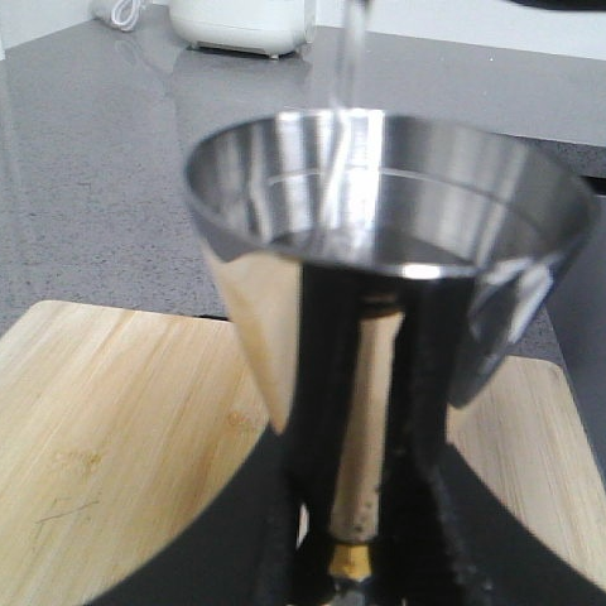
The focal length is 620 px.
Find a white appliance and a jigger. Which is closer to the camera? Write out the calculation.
White appliance: pixel (272, 28), depth ≈ 91.1 cm
Jigger: pixel (381, 270), depth ≈ 6.1 cm
Comparison: 6.1 < 91.1
Closer: jigger
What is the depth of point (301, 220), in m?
0.131
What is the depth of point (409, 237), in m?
0.137
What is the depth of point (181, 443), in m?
0.256
